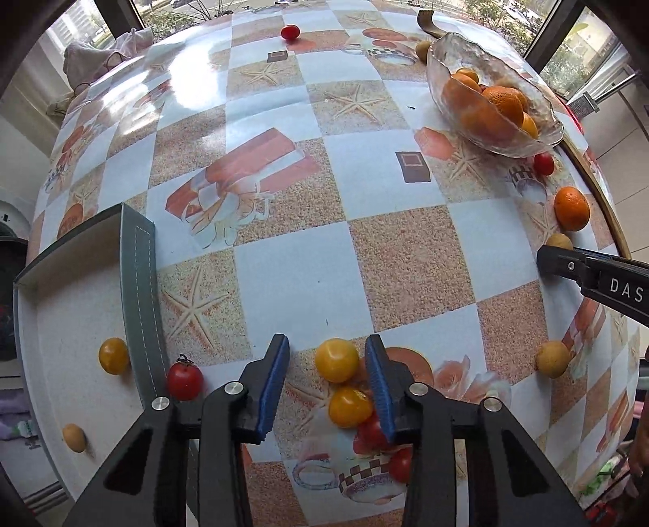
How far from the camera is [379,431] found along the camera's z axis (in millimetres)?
102

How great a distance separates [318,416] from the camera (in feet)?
0.394

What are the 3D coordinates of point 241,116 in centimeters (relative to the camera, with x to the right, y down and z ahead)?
(-6.5, -12.1, 15.3)

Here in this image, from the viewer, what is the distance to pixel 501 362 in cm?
12.5

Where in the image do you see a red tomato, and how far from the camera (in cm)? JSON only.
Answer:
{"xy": [185, 380], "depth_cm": 10.6}

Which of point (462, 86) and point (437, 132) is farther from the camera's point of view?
point (437, 132)

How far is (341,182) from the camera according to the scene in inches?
5.62

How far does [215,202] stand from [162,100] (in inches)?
6.31

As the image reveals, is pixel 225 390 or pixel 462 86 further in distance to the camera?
pixel 462 86

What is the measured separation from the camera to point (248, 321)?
0.422 feet

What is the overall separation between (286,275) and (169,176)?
11.7 centimetres

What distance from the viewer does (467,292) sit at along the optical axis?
13.2cm

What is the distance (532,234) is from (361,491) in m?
0.214

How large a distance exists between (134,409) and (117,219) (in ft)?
0.407

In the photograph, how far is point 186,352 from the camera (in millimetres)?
125

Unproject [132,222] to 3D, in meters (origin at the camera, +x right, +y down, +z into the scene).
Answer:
(-0.113, -0.032, 0.110)

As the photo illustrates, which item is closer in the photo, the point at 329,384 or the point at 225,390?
the point at 225,390

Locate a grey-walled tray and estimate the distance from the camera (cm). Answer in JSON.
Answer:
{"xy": [138, 259], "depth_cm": 11.3}

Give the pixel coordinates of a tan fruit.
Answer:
(74,438)

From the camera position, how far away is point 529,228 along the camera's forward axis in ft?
0.461

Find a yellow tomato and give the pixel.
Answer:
(114, 356)
